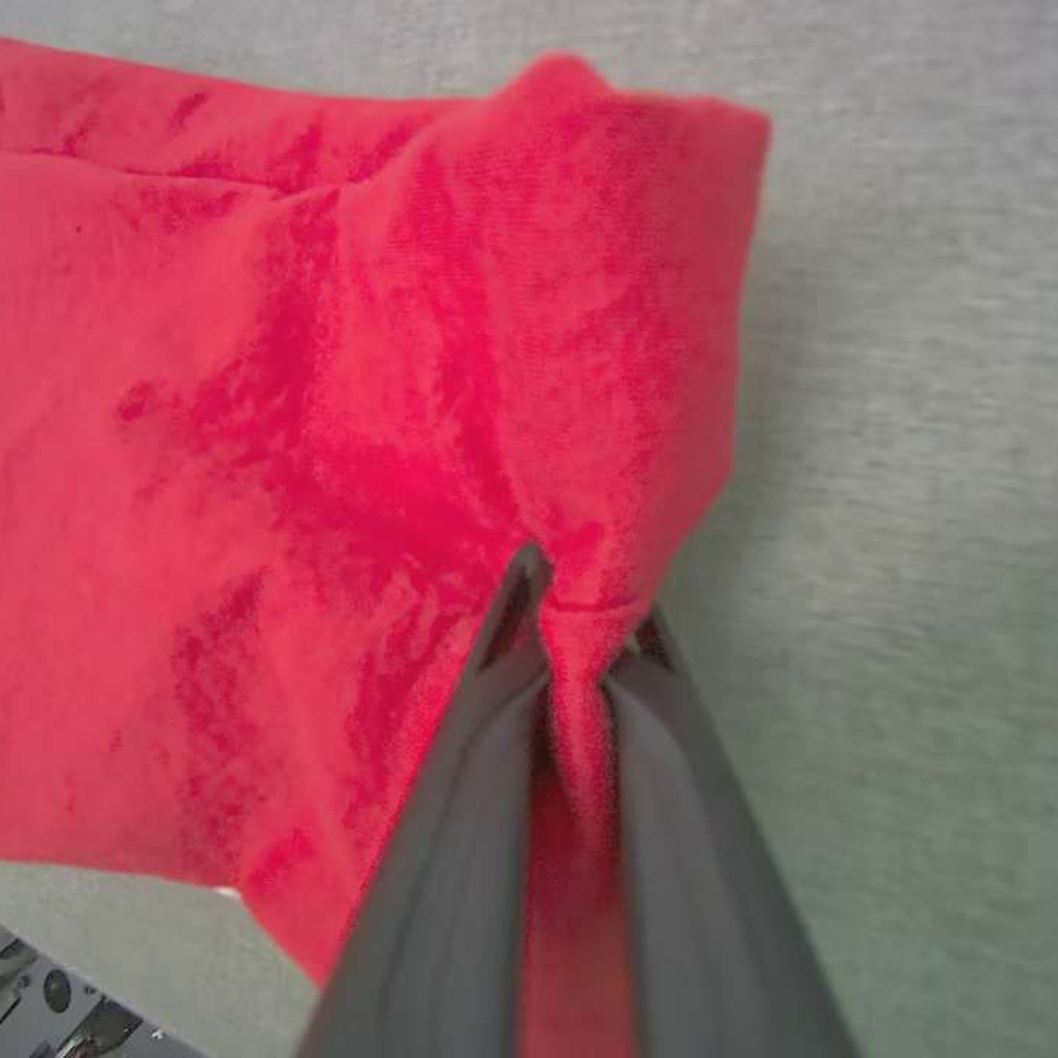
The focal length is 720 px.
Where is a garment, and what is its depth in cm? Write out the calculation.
Position in the image: (218, 441)
Edges: (109, 869), (337, 98)
Size in pixels = sqrt((337 - 109)^2 + (869 - 98)^2) = 804 px
Actual size ≈ 15.9 cm
Depth = focal length * actual size / size in pixels = 720 * 15.9 / 804 = 14.2 cm
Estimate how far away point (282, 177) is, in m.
0.14
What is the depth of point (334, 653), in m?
0.12
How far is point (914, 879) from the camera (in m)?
0.11
